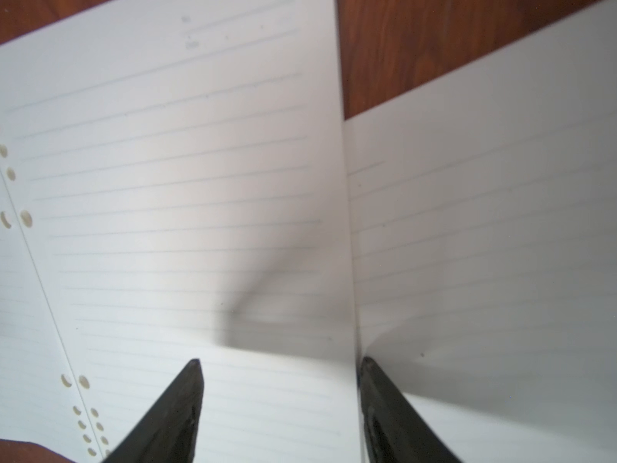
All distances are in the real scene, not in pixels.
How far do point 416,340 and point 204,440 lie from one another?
11.4cm

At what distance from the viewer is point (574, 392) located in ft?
0.281

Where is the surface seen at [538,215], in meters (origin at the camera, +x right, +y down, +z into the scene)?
(0.060, -0.004, 0.074)

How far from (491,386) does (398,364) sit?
29 millimetres

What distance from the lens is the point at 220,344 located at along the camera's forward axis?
0.349 ft

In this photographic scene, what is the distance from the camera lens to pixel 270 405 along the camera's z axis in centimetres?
11.1

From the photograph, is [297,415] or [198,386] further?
[297,415]

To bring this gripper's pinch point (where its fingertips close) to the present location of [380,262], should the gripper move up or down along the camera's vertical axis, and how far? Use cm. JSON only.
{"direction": "up", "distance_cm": 4.1}

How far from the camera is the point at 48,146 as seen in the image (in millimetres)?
96

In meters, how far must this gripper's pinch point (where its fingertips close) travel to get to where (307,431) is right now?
0.033

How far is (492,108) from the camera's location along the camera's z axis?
0.226ft

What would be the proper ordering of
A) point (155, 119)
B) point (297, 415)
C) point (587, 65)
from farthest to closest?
point (297, 415)
point (155, 119)
point (587, 65)

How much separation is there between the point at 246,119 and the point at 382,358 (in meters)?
0.088

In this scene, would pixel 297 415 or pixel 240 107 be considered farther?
pixel 297 415

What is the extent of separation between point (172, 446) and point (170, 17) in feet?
0.383

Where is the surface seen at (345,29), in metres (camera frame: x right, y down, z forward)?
(0.009, -0.050, 0.069)

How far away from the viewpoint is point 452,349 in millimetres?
89

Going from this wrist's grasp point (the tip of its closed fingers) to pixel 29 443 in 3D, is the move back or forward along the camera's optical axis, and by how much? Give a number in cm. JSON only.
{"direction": "forward", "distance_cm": 6.7}

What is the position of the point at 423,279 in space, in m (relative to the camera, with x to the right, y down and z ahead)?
(0.035, 0.014, 0.084)

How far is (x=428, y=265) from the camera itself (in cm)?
8.3

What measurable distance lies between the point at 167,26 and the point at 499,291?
0.125 m

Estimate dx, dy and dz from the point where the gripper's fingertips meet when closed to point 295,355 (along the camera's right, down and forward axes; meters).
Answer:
(0.002, -0.005, 0.006)

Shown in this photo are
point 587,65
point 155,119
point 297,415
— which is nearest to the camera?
point 587,65

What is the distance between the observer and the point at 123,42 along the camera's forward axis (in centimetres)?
7.9

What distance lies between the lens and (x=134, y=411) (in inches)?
5.11

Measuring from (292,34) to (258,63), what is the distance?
12 mm
